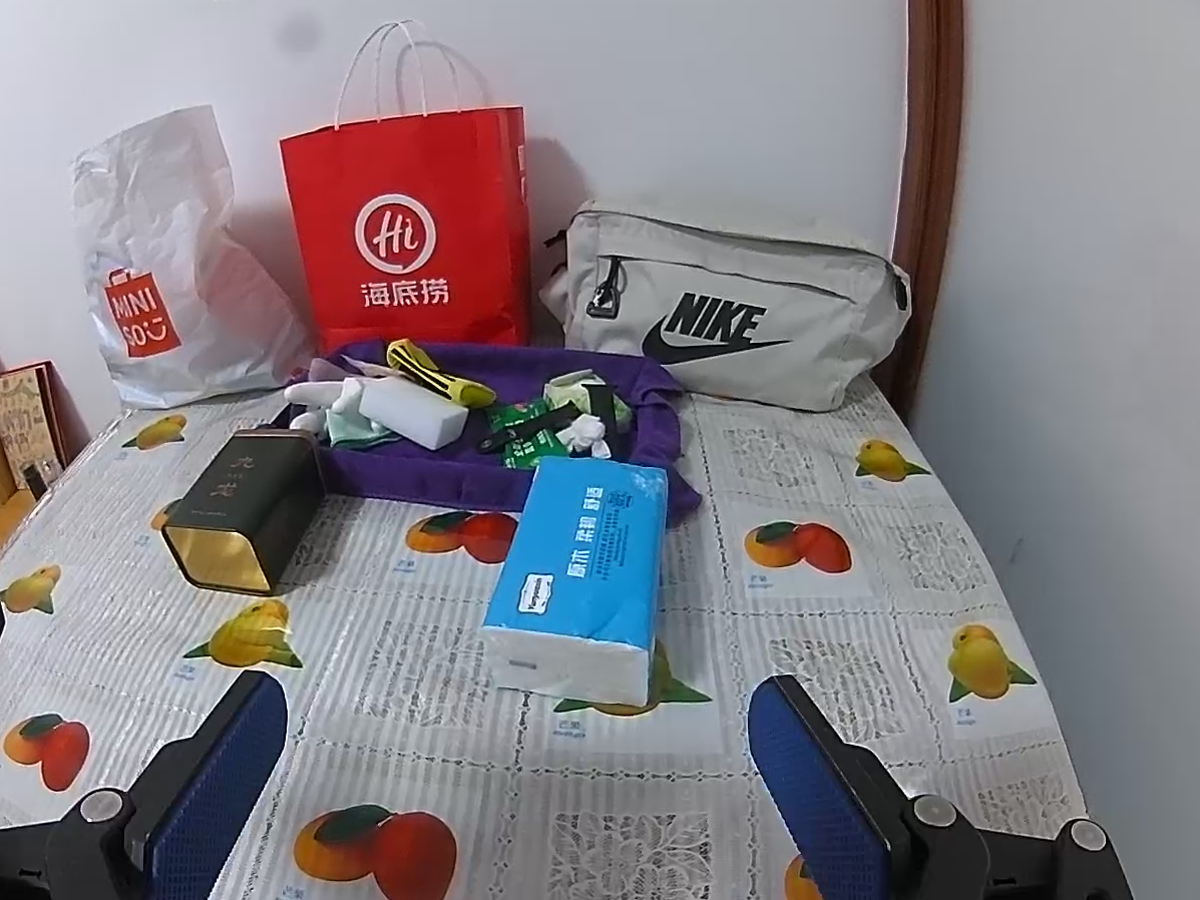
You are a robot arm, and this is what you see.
If the blue tissue pack stays put, does the purple cloth tray seen at (457, 476) need a nudge closer to the camera or farther from the camera to meet it? Closer
I need to know whether the blue tissue pack is narrow enough for fingers that open to 6 inches. Is it? Yes
Up or down in the image: which way must the blue tissue pack move to reach the purple cloth tray seen at (457, 476)? Up
